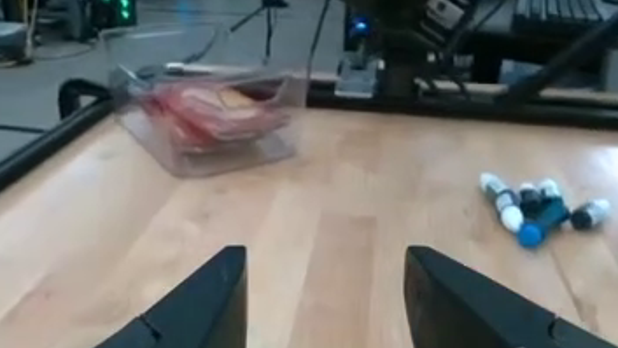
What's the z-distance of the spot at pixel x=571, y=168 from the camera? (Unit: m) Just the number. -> 0.617
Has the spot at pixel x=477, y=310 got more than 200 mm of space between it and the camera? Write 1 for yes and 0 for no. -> 0
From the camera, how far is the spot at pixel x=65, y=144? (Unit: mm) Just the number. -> 619
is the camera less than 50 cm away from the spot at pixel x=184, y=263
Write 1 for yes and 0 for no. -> 1
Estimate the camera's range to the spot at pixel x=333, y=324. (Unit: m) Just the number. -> 0.373
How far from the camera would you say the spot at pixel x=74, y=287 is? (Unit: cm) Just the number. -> 39.3
